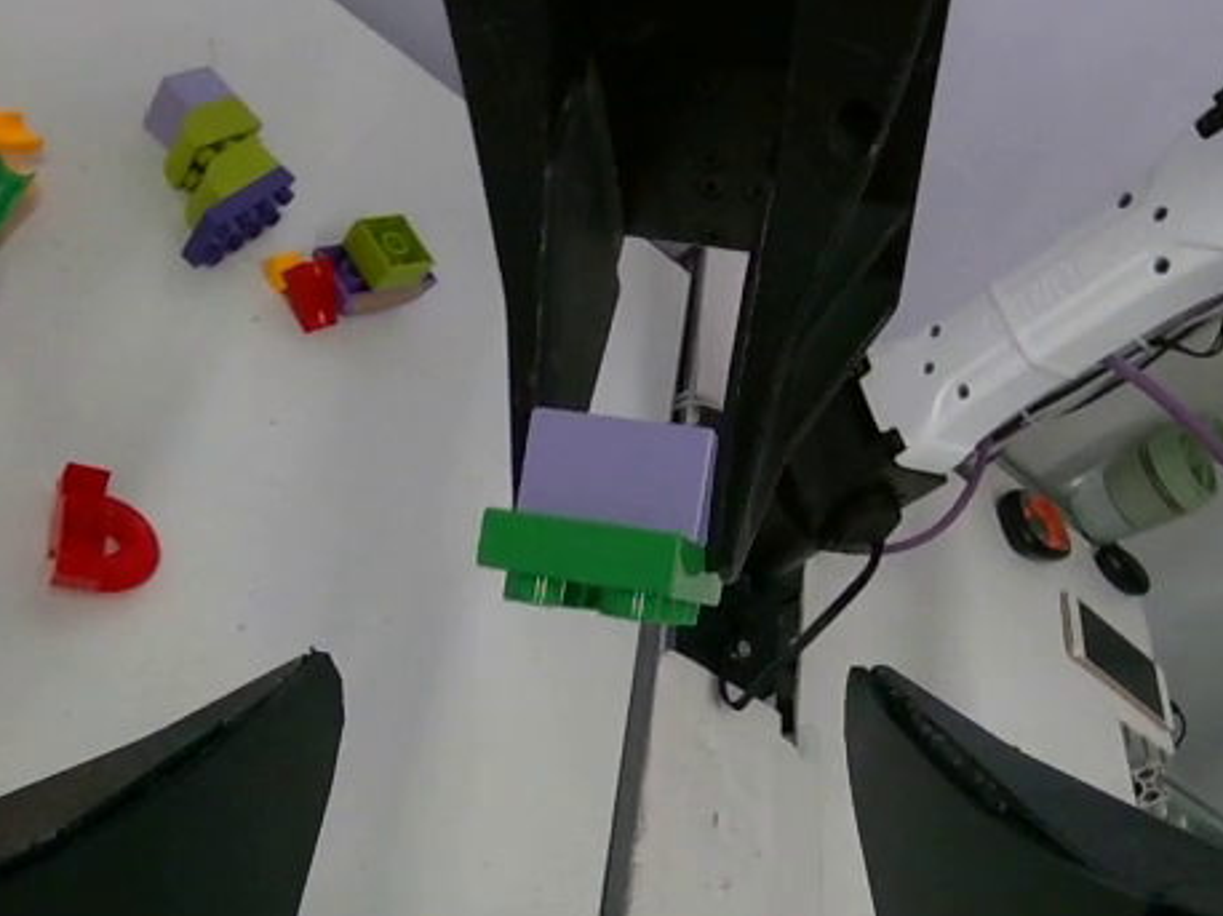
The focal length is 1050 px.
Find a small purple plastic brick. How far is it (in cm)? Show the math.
Position in the image: (185, 89)
Opposite edges: (148, 129), (212, 73)
Span in pixels = sqrt((212 - 148)^2 + (129 - 73)^2) = 85 px
Actual span ≈ 4.2 cm
Depth = focal length * actual span / span in pixels = 1050 * 4.2 / 85 = 51.9 cm
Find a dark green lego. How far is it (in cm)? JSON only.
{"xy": [636, 575], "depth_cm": 16.0}
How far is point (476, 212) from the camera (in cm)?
65.0
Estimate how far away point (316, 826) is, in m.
0.143
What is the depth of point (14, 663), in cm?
36.1
